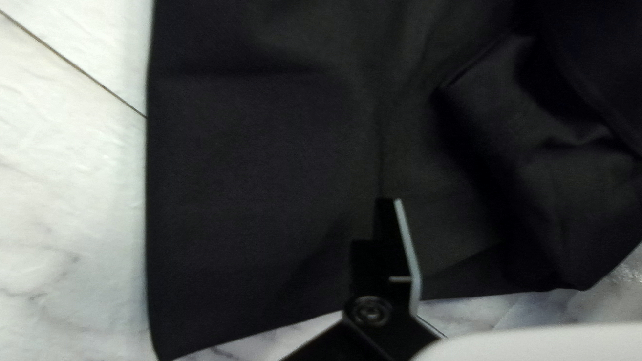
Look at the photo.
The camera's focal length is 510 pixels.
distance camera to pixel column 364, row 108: 17.0 centimeters
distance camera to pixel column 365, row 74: 16.8 centimeters
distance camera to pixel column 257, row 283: 17.8 centimeters
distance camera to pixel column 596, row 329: 7.9 centimeters
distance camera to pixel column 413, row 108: 19.0 centimeters
